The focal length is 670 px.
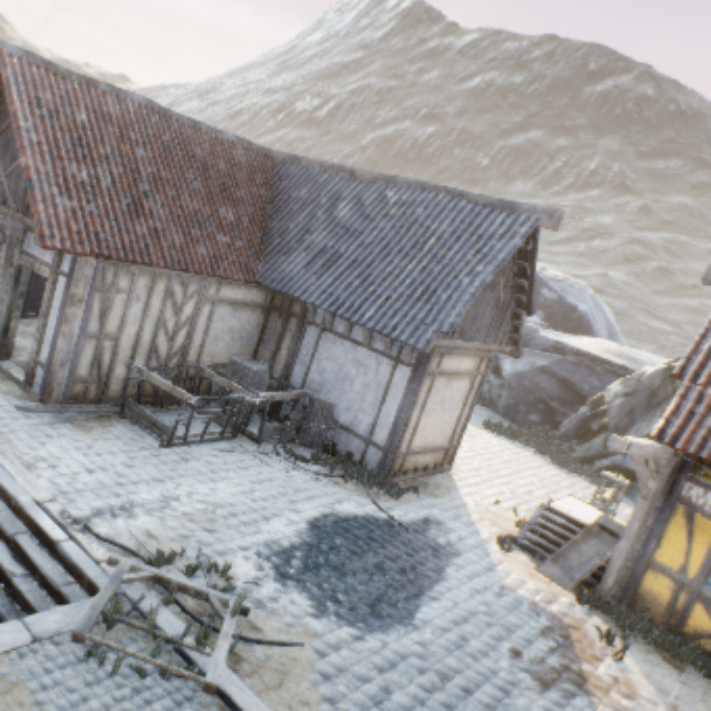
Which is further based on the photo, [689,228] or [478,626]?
[689,228]

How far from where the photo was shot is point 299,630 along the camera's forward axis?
26.2ft

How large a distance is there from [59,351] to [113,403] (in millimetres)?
1733

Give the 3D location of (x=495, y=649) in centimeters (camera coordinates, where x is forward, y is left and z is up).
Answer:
(929, -173, -384)

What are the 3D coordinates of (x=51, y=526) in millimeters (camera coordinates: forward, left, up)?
(7962, 3866, -2163)

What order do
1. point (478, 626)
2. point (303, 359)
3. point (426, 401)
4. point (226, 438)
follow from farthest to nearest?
point (303, 359) → point (426, 401) → point (226, 438) → point (478, 626)

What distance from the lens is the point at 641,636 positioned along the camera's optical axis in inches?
442

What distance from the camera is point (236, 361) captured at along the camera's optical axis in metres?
14.3

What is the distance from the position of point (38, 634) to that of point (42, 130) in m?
8.77

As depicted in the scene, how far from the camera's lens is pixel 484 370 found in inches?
623

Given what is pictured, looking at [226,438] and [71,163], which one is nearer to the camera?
[71,163]

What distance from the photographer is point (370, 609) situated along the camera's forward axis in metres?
9.04

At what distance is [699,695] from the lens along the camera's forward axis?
10.2 m

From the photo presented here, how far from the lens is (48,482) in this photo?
29.5 ft

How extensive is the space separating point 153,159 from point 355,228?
4.65m

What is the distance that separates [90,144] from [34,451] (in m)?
5.95

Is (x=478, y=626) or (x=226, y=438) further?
(x=226, y=438)

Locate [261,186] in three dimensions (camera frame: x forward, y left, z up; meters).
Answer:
(16.46, 2.43, 4.25)

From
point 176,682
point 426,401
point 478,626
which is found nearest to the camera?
point 176,682

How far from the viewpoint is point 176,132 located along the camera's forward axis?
47.4 ft

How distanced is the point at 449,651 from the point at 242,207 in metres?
10.4

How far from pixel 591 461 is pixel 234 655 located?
1606 cm

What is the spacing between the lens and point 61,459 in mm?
9782
